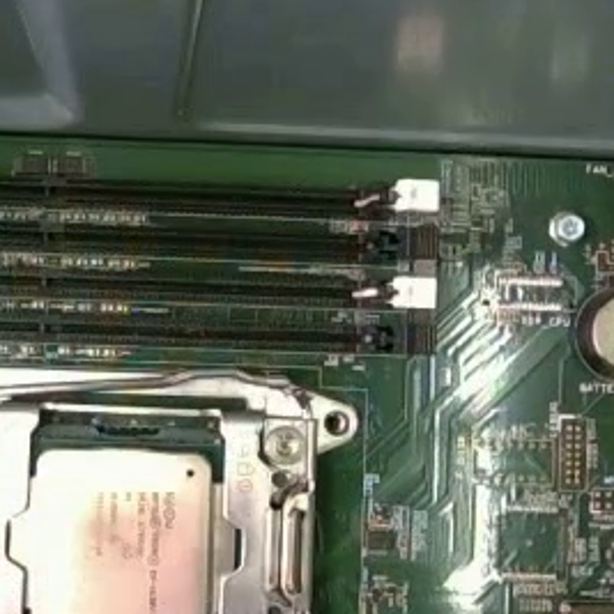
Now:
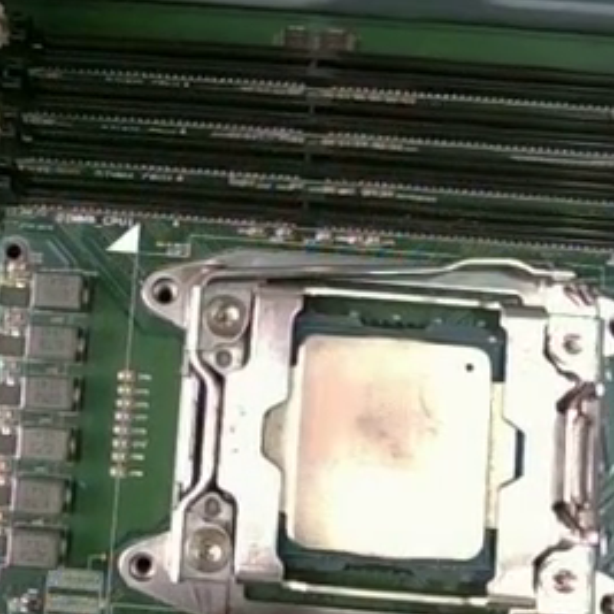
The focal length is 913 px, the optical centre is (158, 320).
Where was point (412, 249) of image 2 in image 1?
[147, 359]
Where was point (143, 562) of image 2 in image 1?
out of view
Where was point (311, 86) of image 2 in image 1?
[50, 209]
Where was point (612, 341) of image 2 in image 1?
[327, 437]
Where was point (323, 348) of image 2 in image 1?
[59, 459]
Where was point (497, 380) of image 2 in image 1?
[217, 481]
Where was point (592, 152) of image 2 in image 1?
[308, 263]
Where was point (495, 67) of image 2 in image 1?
[218, 187]
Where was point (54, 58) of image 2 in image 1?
out of view
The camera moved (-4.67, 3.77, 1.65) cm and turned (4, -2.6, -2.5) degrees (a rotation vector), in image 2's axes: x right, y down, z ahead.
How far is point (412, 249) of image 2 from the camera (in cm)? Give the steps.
Same point in image 1: (147, 359)
Lens distortion: small
Corrected for the turn = (147, 359) rotated by (-4, 2.6, 2.5) degrees = (185, 424)
Parallax in x = 185 - 412 = -227 px
Pixels from centre = 185 - 158 = 27 px
Depth = (focal length · move right - pixels from centre · move ahead) / parallax = (913 · (-4.67) - 27 · 1.65) / (-227) = (-4263.71 - 44.55) / (-227) = -4308.26 / (-227) = 19.0 cm
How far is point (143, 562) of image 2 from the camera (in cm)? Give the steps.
Same point in image 1: out of view, so can't triangulate
Estimated depth ≈ 18.4 cm
